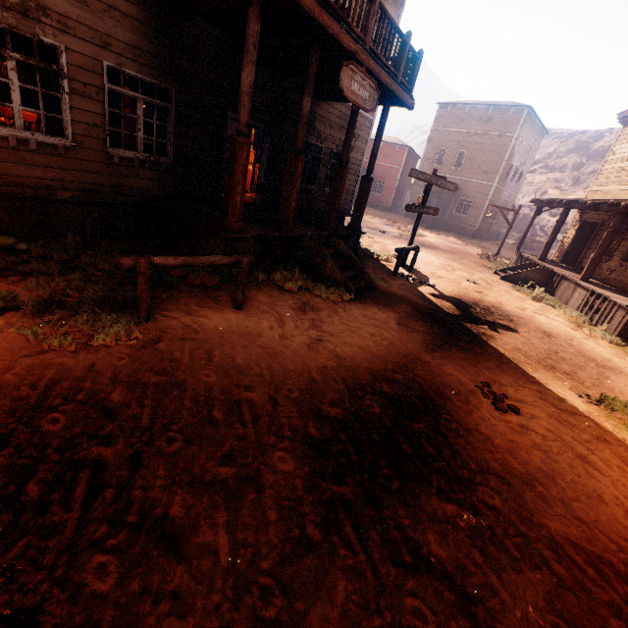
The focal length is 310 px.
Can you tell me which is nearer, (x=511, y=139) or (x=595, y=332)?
(x=595, y=332)

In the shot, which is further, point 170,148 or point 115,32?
point 170,148

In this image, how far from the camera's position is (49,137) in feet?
18.2

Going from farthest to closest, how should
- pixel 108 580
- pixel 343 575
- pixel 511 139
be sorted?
pixel 511 139
pixel 343 575
pixel 108 580

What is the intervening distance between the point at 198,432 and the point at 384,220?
27.5 meters

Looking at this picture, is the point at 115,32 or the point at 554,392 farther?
the point at 115,32

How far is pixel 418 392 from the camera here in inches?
170

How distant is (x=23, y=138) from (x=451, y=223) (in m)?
32.8

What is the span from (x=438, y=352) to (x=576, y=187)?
196 ft

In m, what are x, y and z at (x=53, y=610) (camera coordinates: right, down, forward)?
(-1.38, 1.57, 1.66)

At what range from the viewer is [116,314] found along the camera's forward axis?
14.1ft

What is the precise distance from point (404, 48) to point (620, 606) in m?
10.3

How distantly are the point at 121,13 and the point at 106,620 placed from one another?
847cm

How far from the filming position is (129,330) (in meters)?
4.07

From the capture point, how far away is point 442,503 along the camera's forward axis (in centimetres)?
278

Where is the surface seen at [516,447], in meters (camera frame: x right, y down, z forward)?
(2.39, 1.58, 3.71)

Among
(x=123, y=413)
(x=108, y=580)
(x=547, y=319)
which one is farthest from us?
(x=547, y=319)

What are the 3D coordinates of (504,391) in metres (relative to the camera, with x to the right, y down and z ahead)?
(2.98, 1.20, 4.91)

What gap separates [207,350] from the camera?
13.5 feet

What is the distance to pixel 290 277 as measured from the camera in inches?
280

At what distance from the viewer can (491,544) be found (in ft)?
8.41

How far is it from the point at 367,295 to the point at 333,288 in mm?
996

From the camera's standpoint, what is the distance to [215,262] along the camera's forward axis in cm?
479
